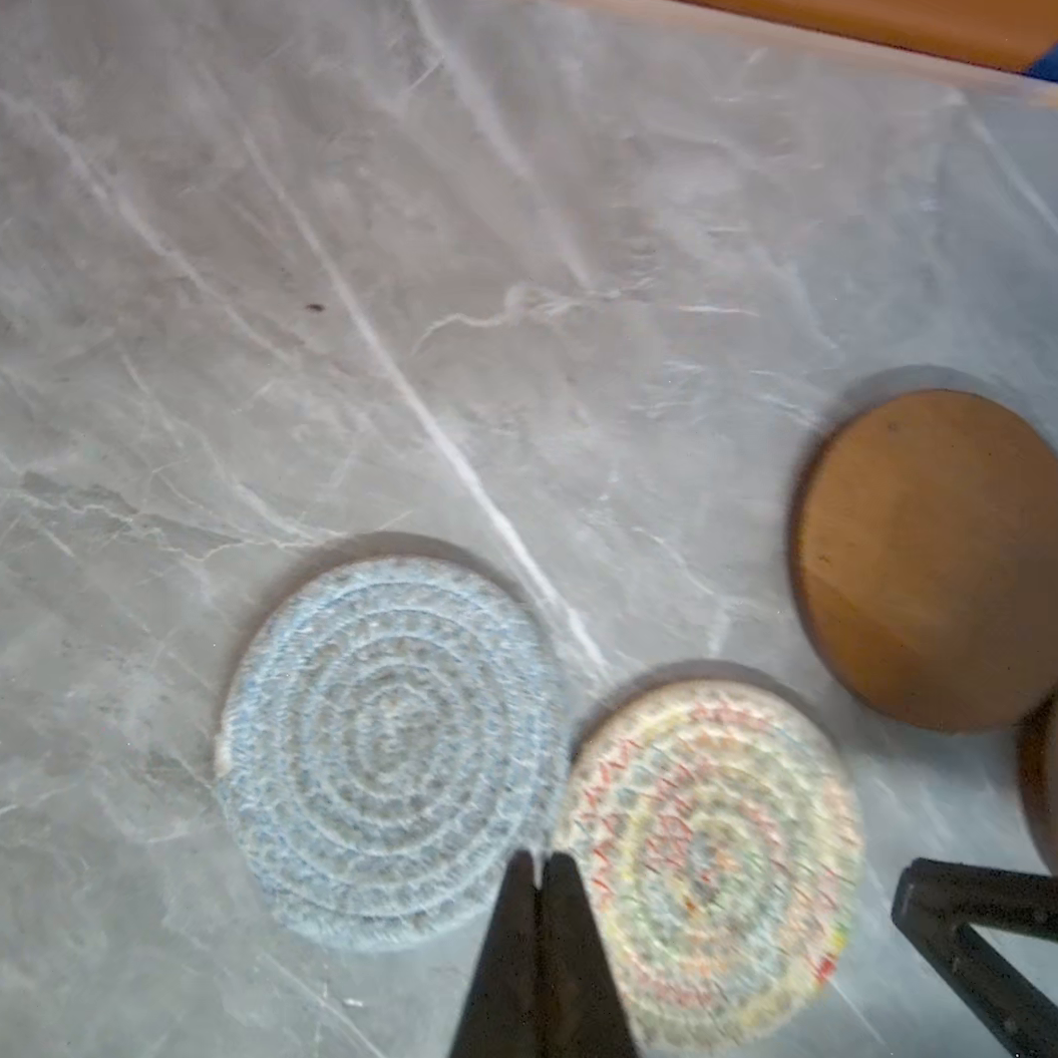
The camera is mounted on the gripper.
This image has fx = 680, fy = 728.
The camera is separated from the grey woven coaster at (389,752) by 203 mm.
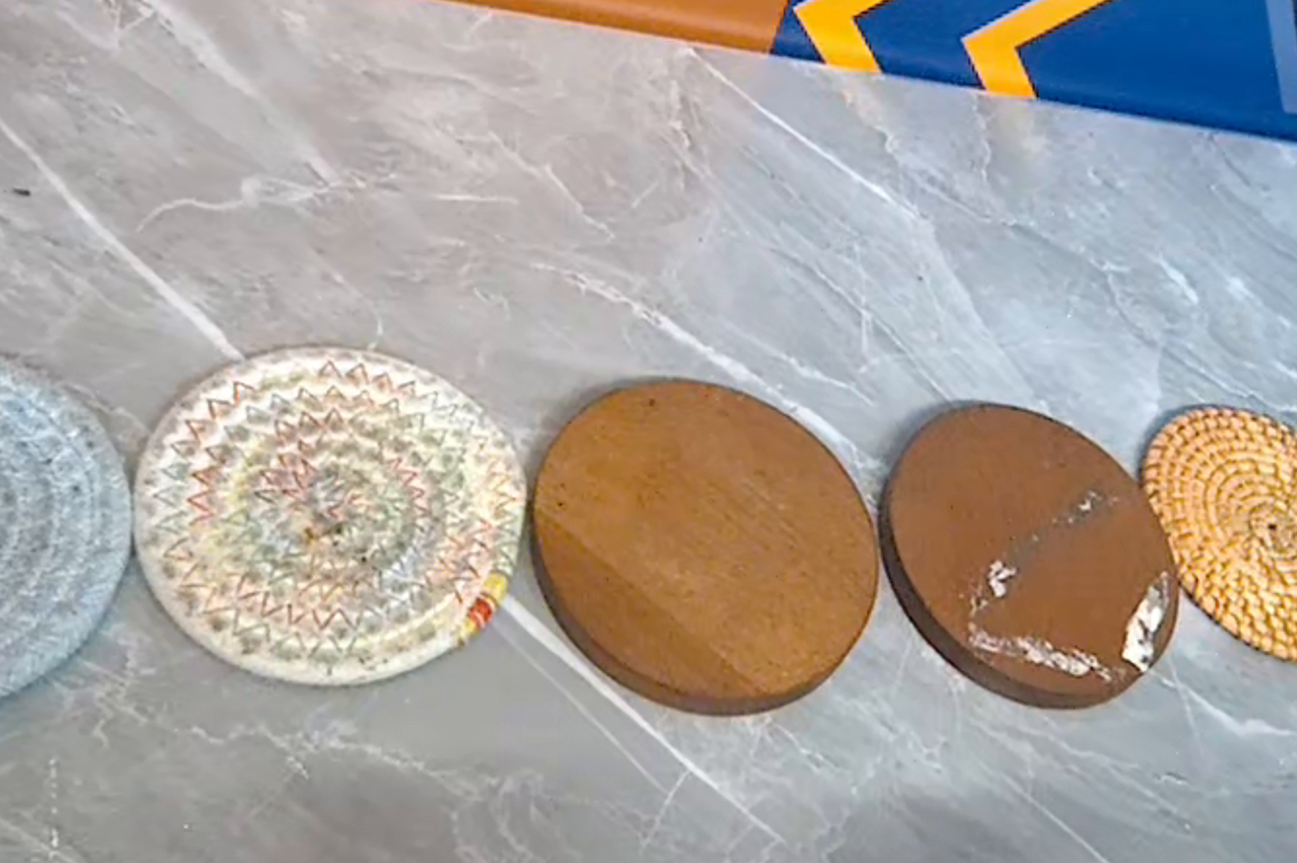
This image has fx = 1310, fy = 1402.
The camera is separated from the plain brown wooden disc at (706,541) by 402 mm.
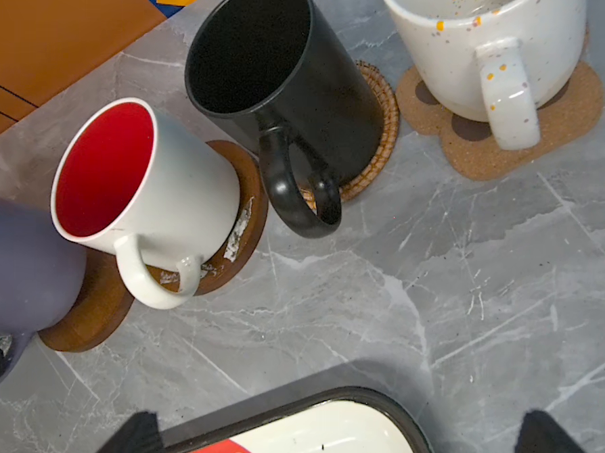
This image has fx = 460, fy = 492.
The camera is separated from the red-lined cup at (146,183) by 243 mm.
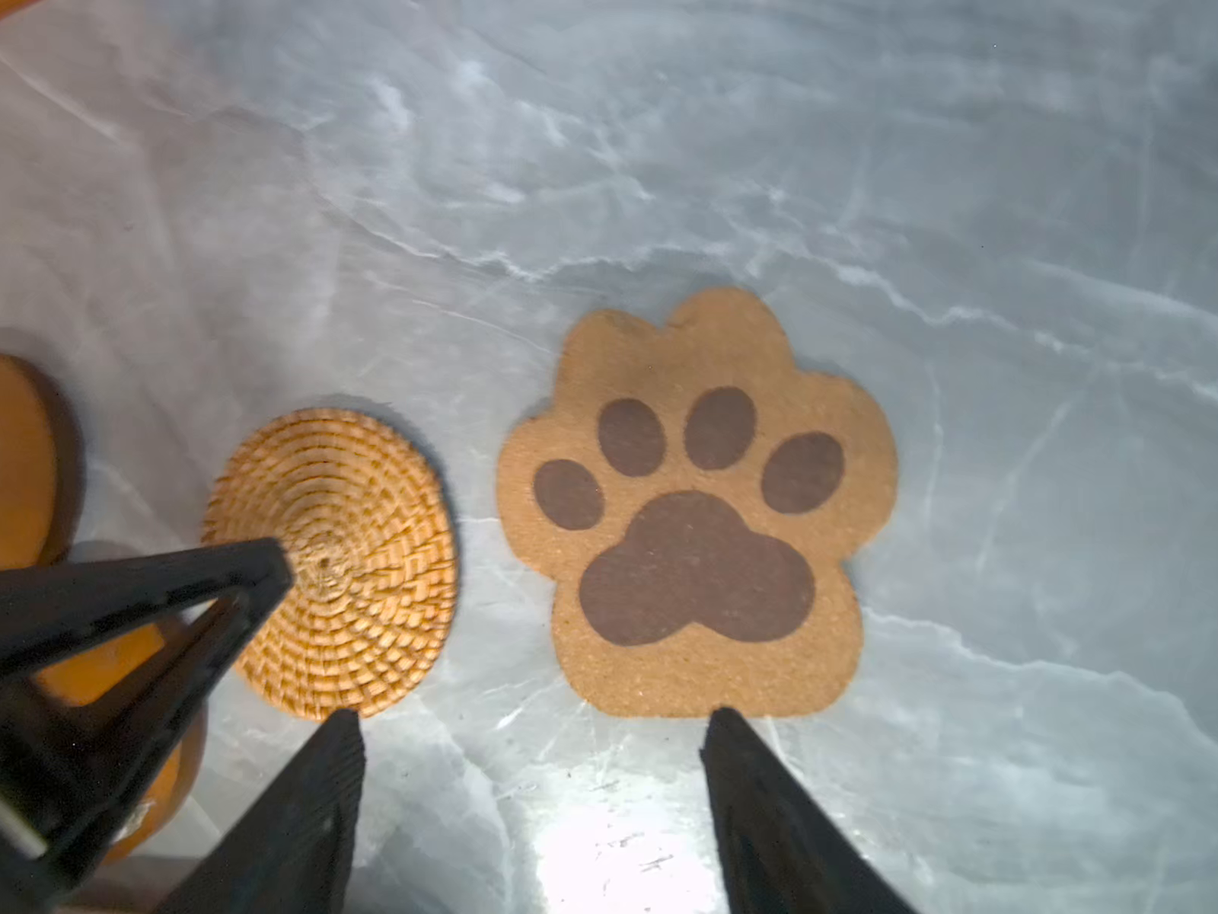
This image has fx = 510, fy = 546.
The camera is separated from the paw-print coaster at (698,507) by 156 mm.
